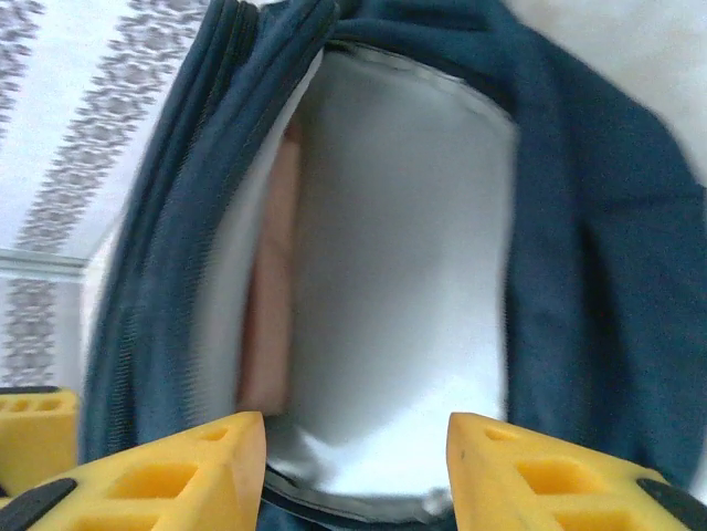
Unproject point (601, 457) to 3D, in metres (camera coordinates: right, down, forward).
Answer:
(0.041, 0.031, 0.071)

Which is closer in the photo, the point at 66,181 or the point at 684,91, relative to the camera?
the point at 684,91

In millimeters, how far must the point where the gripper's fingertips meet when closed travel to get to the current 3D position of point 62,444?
178

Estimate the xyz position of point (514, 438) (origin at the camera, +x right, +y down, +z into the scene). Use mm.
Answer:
(29, 30, 77)

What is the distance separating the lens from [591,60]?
8.69 inches

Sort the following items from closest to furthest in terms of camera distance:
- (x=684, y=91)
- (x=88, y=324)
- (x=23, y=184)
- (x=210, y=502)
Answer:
1. (x=210, y=502)
2. (x=684, y=91)
3. (x=23, y=184)
4. (x=88, y=324)

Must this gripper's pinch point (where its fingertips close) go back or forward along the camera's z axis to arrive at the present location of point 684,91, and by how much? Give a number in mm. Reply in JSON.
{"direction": "forward", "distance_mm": 99}

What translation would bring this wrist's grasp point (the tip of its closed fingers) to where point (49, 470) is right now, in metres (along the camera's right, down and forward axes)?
(-0.143, 0.058, 0.107)

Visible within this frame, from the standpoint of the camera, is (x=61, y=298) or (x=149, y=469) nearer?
(x=149, y=469)

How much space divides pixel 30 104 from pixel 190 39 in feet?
0.732

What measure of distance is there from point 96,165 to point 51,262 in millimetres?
320

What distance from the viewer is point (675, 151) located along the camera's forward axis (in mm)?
183

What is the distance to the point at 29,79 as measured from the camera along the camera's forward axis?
0.499 metres

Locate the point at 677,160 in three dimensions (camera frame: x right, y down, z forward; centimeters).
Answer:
(13.7, -4.6, 18.1)

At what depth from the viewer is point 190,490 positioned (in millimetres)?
61

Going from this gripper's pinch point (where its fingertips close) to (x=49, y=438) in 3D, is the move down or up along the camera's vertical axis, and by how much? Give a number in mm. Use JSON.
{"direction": "down", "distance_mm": 42}

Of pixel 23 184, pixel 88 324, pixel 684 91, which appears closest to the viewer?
pixel 684 91

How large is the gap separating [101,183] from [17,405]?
1.893 ft

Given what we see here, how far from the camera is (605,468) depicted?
0.067 meters

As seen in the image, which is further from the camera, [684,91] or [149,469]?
[684,91]

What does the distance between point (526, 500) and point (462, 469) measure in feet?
0.082

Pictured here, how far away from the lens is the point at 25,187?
0.658 m

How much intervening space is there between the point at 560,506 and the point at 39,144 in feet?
2.398

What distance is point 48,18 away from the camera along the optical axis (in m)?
0.443

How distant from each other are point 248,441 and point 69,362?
0.912 m

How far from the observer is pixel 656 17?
8.00 inches

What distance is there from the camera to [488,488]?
0.069 meters
